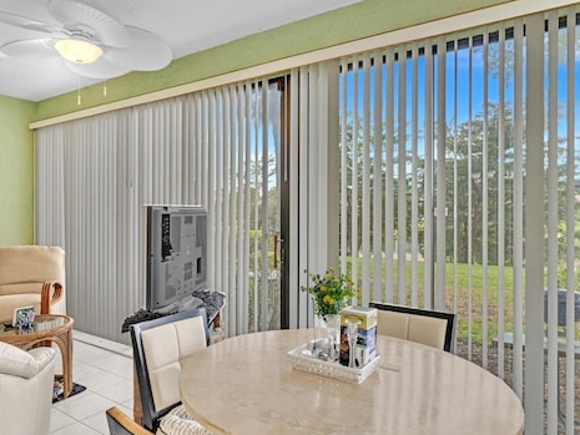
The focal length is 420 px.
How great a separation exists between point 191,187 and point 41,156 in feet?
8.69

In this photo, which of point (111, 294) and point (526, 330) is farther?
point (111, 294)

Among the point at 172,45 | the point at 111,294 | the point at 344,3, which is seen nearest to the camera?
the point at 344,3

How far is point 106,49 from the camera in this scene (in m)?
2.51

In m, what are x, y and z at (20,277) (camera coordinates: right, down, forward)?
(-2.66, 0.59, 3.95)

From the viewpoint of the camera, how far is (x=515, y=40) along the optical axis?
7.58 ft

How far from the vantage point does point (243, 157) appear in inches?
131

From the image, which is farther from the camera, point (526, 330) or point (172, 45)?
point (172, 45)

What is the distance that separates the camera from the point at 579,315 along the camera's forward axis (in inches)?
86.8

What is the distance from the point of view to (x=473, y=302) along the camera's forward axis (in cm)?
244

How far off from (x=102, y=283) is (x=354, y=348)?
353cm

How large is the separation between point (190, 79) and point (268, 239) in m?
1.61

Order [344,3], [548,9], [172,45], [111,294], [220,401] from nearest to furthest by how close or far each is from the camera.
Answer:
1. [220,401]
2. [548,9]
3. [344,3]
4. [172,45]
5. [111,294]

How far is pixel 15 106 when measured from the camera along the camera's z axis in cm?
489

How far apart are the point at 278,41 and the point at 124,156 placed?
2.02m

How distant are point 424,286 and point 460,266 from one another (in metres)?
0.23

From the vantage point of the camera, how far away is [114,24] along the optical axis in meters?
2.22

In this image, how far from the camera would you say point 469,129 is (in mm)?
2419

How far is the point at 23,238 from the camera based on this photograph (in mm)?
5044

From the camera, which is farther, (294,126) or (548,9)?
(294,126)

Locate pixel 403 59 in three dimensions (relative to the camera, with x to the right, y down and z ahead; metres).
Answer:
(0.68, -0.96, 2.61)

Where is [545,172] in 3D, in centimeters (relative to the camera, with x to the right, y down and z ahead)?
(130, -23, 227)

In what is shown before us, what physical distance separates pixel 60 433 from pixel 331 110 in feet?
8.91
